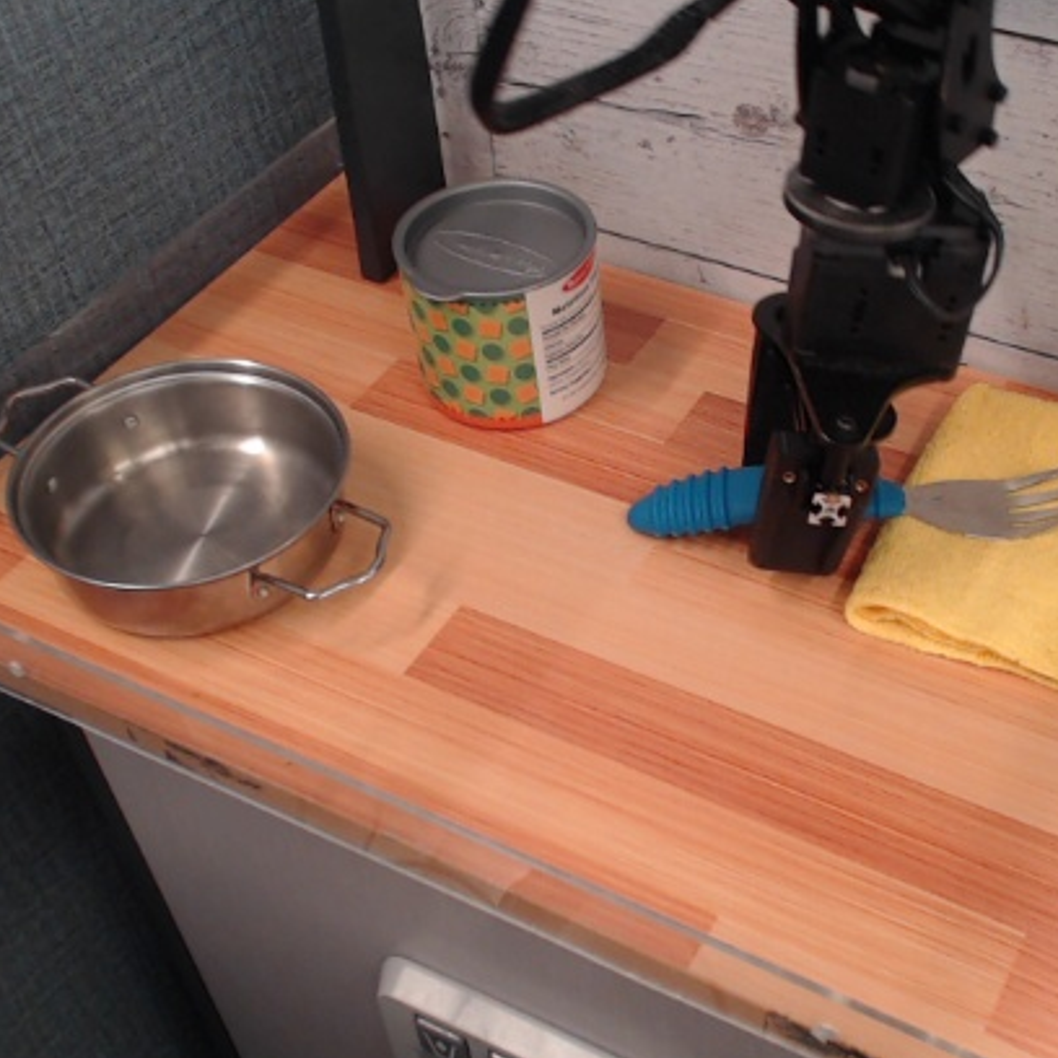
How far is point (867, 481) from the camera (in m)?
0.43
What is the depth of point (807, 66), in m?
0.40
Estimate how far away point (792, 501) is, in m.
0.44
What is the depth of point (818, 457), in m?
0.43
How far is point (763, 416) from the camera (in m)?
0.50
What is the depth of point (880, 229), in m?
0.41
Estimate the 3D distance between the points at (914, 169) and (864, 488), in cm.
8.7
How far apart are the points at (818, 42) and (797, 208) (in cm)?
4.2
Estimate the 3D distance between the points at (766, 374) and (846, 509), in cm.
7.1
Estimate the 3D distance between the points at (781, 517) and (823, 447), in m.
0.03
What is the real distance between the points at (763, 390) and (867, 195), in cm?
10.3
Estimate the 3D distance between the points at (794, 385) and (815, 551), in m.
0.06
